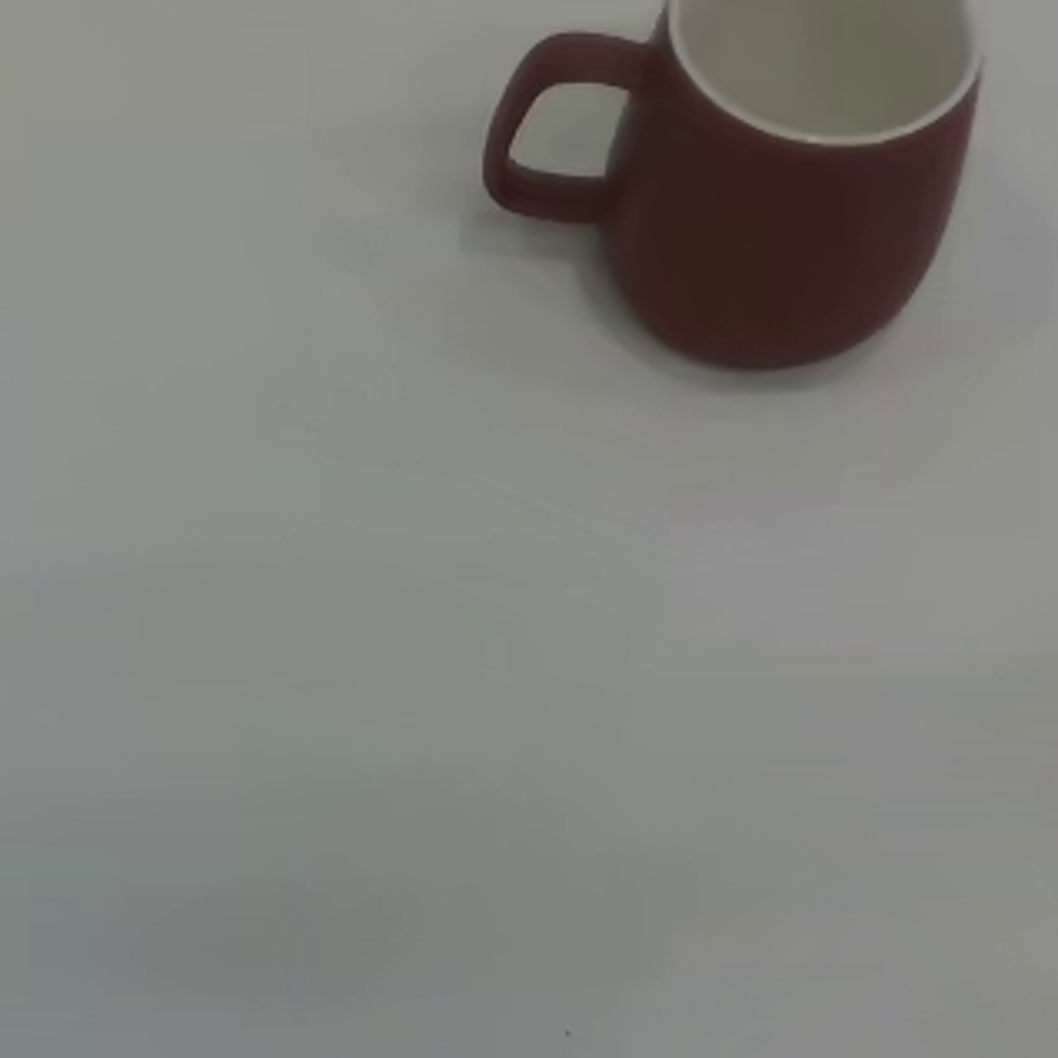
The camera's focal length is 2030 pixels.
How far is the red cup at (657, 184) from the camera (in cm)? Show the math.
Actual size ≈ 12.7 cm
Endpoints: (487, 184), (956, 184)
Size in pixels = 956 - 487 = 469 px
Distance from the camera = focal length × actual size / size in pixels = 2030 × 12.7 / 469 = 55.0 cm
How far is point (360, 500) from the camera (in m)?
0.555
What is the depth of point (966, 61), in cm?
49.3
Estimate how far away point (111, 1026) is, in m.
0.495
